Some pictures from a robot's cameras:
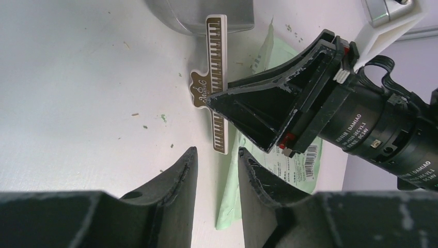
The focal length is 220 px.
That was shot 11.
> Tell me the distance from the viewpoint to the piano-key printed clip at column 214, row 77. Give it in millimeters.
224 millimetres
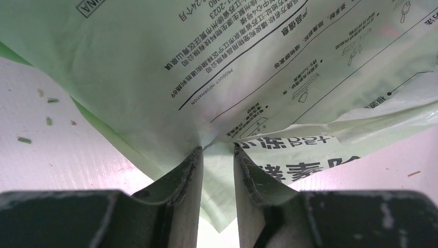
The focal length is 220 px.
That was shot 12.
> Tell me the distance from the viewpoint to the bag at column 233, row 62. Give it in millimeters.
131 millimetres
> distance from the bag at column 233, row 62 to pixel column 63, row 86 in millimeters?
94 millimetres
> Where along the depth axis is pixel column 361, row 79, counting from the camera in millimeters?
167 millimetres
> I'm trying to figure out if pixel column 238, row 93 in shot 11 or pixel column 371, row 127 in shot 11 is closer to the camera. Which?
Pixel column 371, row 127 in shot 11
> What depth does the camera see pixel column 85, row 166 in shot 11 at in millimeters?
182 millimetres
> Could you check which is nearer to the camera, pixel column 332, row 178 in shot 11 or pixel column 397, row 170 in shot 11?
Pixel column 397, row 170 in shot 11
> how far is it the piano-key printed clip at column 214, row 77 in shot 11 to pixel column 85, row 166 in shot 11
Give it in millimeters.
140 millimetres
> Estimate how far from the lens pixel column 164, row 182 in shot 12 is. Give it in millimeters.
87 millimetres
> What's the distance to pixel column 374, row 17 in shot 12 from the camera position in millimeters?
149 millimetres
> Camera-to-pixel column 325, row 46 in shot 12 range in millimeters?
145 millimetres
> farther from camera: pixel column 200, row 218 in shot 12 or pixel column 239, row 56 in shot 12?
Pixel column 200, row 218 in shot 12
